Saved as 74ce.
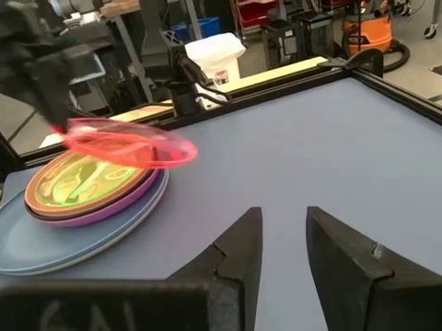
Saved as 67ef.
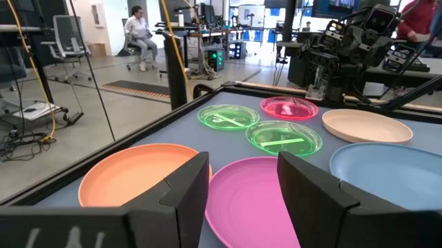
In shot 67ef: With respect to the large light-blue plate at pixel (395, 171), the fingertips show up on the left side of the frame.
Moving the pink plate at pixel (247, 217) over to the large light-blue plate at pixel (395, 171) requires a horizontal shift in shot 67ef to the right.
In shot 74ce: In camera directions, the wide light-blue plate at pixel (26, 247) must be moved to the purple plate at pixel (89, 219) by 3.3 in right, 1.5 in up and 0.1 in back.
